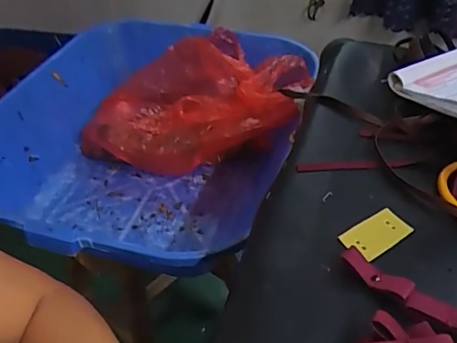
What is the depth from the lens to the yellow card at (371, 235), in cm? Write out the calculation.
Edges: (346, 248), (396, 215)
Actual size across the view ~ 5.7 cm
Size in pixels = sqrt((396 - 346)**2 + (248 - 215)**2) = 60 px
Focal length ~ 470 px
Depth = focal length * actual size / size in pixels = 470 * 5.7 / 60 = 44.6 cm
